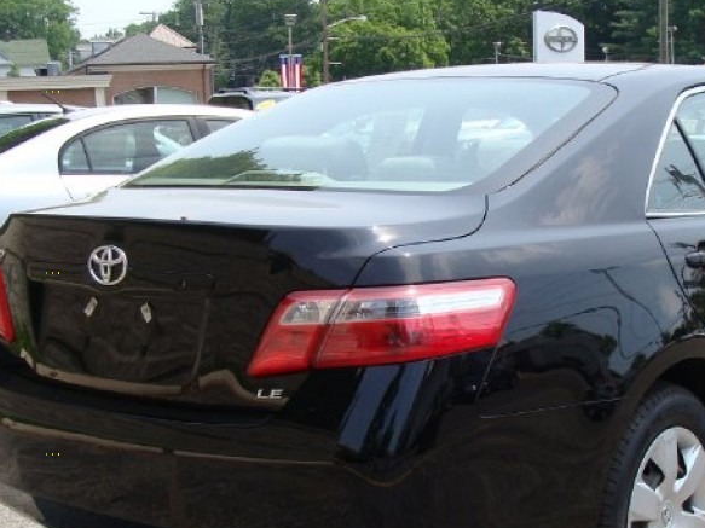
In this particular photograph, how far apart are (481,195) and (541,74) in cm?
93

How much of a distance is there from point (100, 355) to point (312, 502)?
72cm

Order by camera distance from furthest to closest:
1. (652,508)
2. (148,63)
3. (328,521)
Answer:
(148,63) > (652,508) > (328,521)

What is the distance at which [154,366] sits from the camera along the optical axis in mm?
3066

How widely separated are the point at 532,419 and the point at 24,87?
6979 cm

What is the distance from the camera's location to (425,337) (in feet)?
9.24

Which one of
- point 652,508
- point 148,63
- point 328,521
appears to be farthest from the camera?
point 148,63

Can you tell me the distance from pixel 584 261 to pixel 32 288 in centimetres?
143

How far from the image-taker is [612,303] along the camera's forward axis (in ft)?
10.5

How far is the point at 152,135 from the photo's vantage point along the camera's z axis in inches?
358

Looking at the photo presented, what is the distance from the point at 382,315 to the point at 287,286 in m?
0.23

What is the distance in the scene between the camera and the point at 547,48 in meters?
21.4

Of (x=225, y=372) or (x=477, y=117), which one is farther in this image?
(x=477, y=117)

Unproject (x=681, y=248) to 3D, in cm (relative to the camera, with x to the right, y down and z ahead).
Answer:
(91, -4, 353)

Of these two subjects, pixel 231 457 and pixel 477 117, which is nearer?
pixel 231 457

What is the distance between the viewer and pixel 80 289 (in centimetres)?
324

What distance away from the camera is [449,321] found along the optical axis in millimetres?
2861

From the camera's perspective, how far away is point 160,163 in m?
4.18

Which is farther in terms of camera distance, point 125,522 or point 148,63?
point 148,63

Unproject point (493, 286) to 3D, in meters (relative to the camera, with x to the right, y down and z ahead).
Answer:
(0.33, 0.05, 2.97)

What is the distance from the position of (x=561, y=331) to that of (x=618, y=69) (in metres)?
1.31

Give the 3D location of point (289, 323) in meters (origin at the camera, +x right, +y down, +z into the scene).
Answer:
(-0.14, 0.13, 2.86)

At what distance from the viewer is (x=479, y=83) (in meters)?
4.08
